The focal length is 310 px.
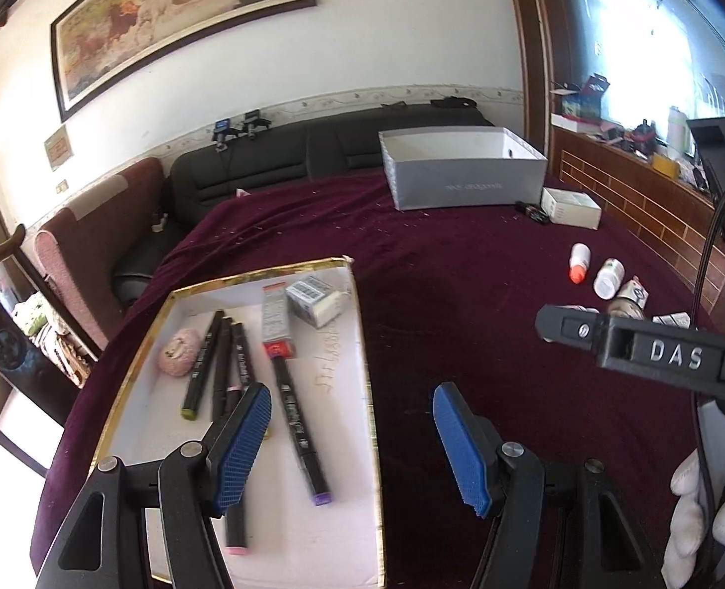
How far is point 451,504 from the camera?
0.529 ft

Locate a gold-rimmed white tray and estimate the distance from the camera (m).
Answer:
(338,546), 0.144 m

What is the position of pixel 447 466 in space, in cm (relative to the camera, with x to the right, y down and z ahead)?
(6.1, 11.9, 18.4)

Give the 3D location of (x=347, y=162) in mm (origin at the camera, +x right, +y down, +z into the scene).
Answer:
(-68, -643, 1392)

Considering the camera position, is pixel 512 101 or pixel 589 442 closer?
pixel 589 442

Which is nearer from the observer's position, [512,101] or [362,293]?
[362,293]

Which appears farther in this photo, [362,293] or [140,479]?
[362,293]

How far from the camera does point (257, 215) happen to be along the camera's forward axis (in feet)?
1.874

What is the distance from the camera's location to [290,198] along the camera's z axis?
0.639 meters

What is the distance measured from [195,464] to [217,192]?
1610 millimetres

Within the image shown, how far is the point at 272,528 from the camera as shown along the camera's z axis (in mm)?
154

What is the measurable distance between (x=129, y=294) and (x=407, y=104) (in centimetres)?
169.7

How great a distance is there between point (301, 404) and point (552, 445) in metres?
0.207

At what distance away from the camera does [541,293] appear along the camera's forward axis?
316mm

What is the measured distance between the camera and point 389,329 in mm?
299

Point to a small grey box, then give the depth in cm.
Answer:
[310,300], 29.2 cm

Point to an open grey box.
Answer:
[463,183]

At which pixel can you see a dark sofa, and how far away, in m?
[259,174], 1.387 m

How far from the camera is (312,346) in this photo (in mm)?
290

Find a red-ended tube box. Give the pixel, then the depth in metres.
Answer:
(276,323), 0.281 metres

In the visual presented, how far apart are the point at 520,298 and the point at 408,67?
64.25 inches

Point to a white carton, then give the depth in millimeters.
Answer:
(572, 208), 422 millimeters

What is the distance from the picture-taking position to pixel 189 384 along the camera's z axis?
0.246 meters
